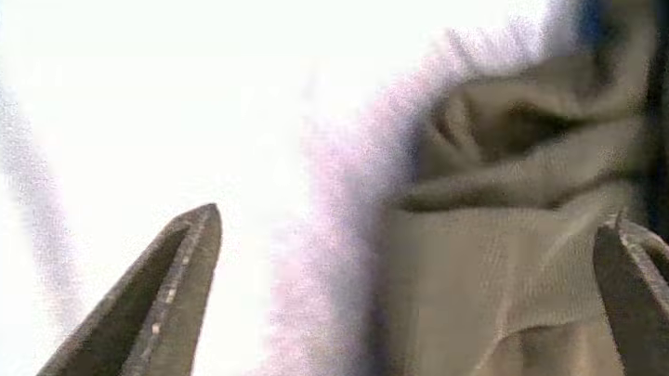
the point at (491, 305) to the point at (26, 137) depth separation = 3.6 cm
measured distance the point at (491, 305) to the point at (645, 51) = 12.8 cm
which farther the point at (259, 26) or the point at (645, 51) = the point at (645, 51)
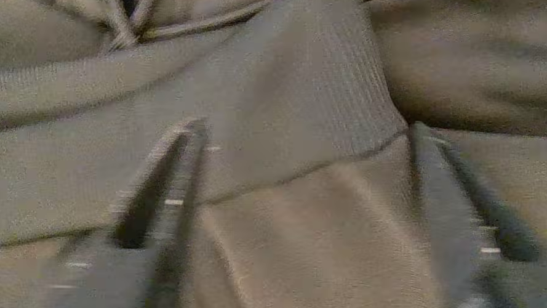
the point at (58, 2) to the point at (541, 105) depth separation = 4.7 cm
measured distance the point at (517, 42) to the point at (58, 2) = 19.9 cm
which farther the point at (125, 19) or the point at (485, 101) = the point at (125, 19)
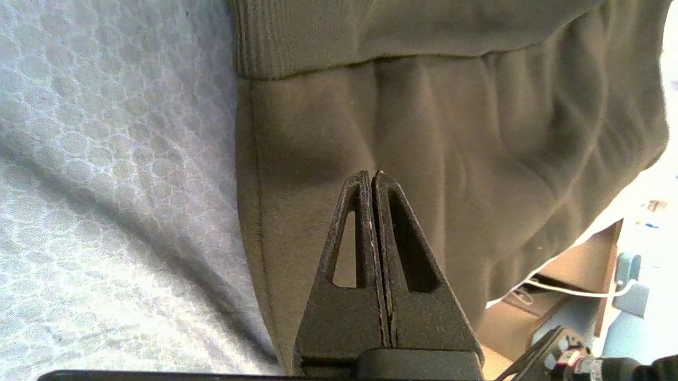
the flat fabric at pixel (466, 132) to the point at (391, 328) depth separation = 12.3 cm
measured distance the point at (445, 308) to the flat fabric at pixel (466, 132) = 14.3 cm
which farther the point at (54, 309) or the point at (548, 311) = the point at (548, 311)
